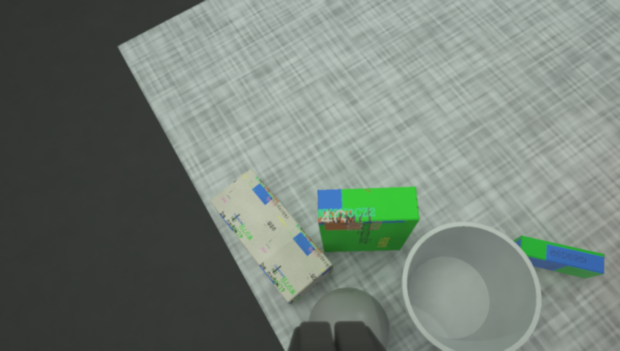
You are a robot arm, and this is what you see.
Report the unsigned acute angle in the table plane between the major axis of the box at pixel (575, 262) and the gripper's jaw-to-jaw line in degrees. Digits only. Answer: 15
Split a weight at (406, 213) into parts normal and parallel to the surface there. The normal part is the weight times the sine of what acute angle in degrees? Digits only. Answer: 90
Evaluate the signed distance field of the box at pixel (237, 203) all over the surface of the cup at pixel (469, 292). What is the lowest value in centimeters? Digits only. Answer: 5.0
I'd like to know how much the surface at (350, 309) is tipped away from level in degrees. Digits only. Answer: 24
